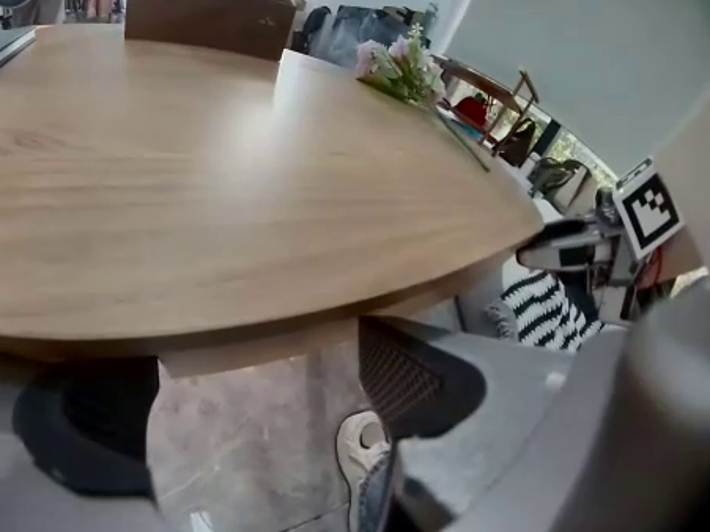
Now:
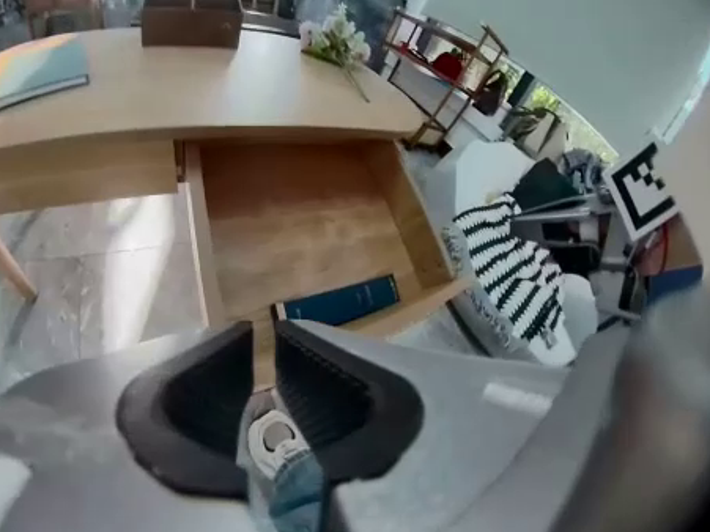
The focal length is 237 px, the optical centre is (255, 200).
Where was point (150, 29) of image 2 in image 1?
[142, 12]
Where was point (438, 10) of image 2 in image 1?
[460, 52]
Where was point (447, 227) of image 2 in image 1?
[497, 307]
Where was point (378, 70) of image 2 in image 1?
hidden
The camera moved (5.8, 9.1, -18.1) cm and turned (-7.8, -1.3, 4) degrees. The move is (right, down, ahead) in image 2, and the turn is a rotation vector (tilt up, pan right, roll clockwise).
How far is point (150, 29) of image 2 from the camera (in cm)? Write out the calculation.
Same point in image 1: (142, 12)
Lens distortion: too large to triangulate
Depth ≈ 35.9 cm
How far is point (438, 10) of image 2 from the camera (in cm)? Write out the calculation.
Same point in image 1: (460, 52)
Lens distortion: too large to triangulate
Depth ≈ 114.3 cm
